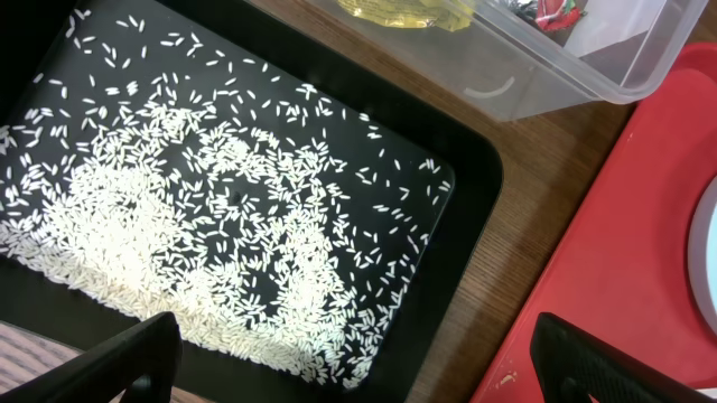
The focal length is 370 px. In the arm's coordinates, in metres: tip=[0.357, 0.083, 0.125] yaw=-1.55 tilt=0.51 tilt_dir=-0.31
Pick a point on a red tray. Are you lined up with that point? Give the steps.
Red tray: pixel (613, 283)
Where the gripper would land: (318, 262)
Error right in the picture ~ 0.218 m
Error up in the picture ~ -0.021 m
Picture right, in the arm's axes = (cos(yaw), sin(yaw)) = (cos(-1.55), sin(-1.55)) = (0.021, -1.000)
Picture up, in the arm's axes = (-sin(yaw), cos(yaw)) = (1.000, 0.021)
Move = error right * picture right + error up * picture up = 0.218 * (0.021, -1.000) + (-0.021) * (1.000, 0.021) = (-0.016, -0.218) m
New position = tip + move = (0.357, 0.083) + (-0.016, -0.218) = (0.341, -0.135) m
Length of the move = sqrt((-0.016)**2 + (-0.218)**2) = 0.219 m
Lined up (within 0.02 m)? 0.219 >= 0.02, so no
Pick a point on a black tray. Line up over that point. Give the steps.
Black tray: pixel (48, 309)
Where the gripper would land: (318, 262)
Error right in the picture ~ -0.136 m
Error up in the picture ~ -0.018 m
Picture right, in the arm's axes = (cos(yaw), sin(yaw)) = (cos(-1.55), sin(-1.55)) = (0.021, -1.000)
Picture up, in the arm's axes = (-sin(yaw), cos(yaw)) = (1.000, 0.021)
Move = error right * picture right + error up * picture up = -0.136 * (0.021, -1.000) + (-0.018) * (1.000, 0.021) = (-0.021, 0.136) m
New position = tip + move = (0.357, 0.083) + (-0.021, 0.136) = (0.336, 0.219) m
Length of the move = sqrt((-0.021)**2 + 0.136**2) = 0.138 m
Lined up already (within 0.02 m)? 0.138 >= 0.02, so no
